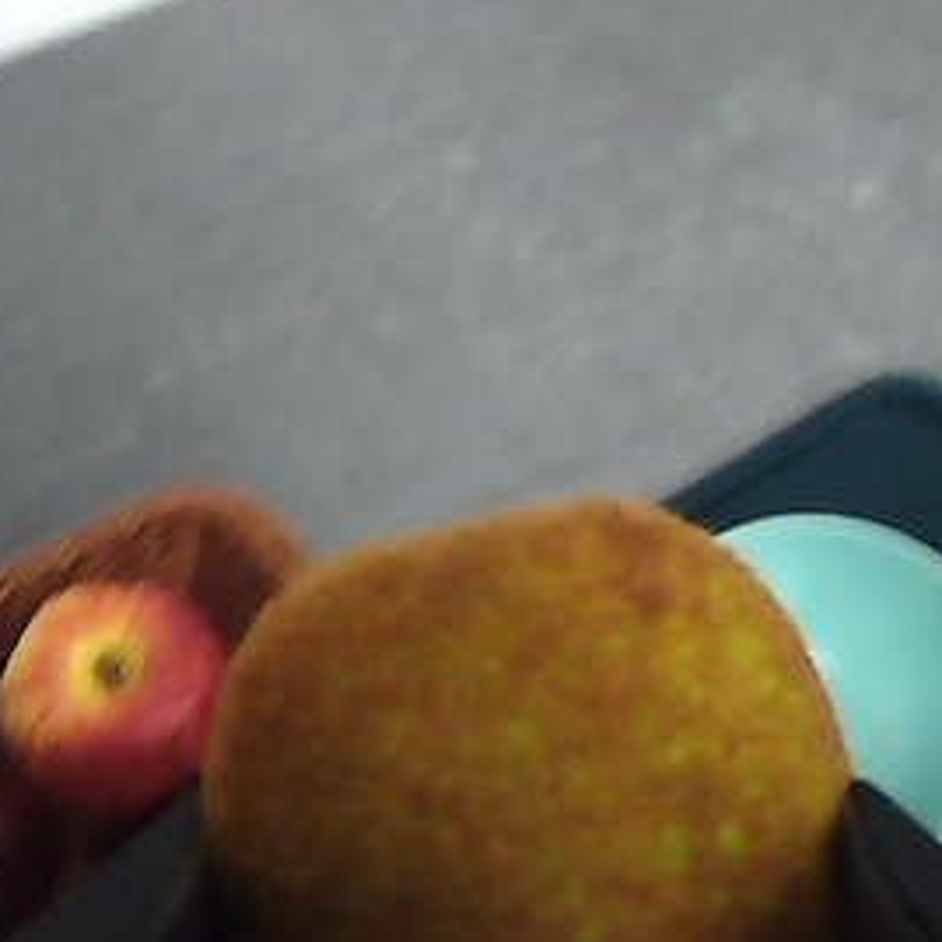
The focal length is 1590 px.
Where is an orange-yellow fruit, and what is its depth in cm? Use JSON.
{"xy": [527, 779], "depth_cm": 10.0}
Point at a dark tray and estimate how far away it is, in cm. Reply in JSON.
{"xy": [894, 453], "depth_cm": 61.1}
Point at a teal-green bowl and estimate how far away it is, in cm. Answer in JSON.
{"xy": [915, 656], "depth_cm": 53.4}
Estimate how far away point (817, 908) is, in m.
0.107
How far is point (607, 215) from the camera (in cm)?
68.2
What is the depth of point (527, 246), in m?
0.670
